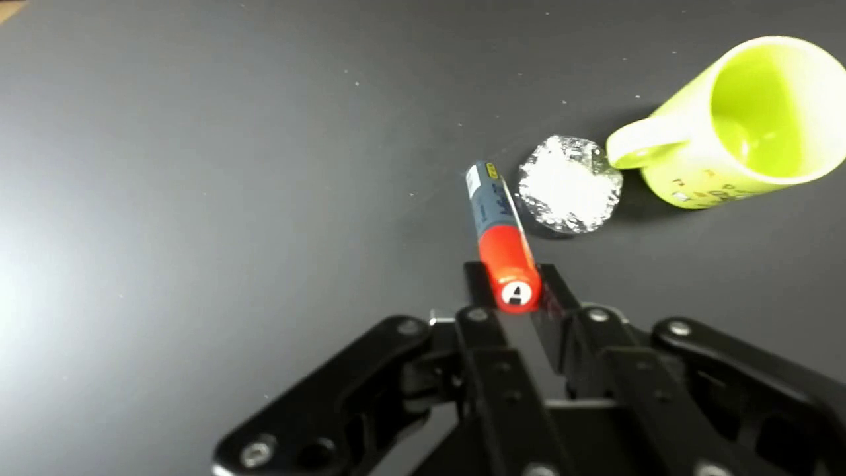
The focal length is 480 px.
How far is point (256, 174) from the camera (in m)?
0.367
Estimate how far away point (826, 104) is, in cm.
28.1
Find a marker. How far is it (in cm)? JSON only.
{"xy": [503, 246], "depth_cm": 17.2}
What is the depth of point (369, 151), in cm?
36.9
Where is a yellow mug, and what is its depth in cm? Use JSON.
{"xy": [741, 139], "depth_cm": 35.4}
